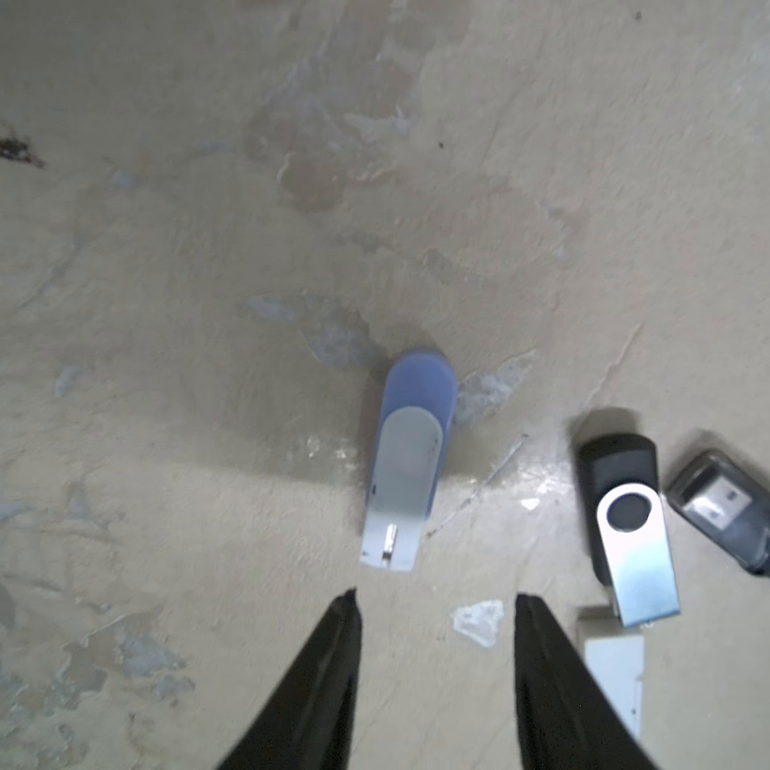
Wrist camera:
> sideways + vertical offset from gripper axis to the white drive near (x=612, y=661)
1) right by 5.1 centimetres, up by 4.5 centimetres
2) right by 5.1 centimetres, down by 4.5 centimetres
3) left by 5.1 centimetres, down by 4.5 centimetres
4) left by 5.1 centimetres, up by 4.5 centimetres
2) right by 5.1 centimetres, down by 4.5 centimetres
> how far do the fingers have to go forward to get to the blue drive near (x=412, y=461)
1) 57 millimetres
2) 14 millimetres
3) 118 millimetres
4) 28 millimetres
4) 28 millimetres
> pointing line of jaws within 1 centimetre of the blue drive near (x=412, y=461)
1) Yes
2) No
2) No
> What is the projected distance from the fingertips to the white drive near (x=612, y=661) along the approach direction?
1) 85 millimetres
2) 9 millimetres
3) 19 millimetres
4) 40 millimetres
3) 19 millimetres
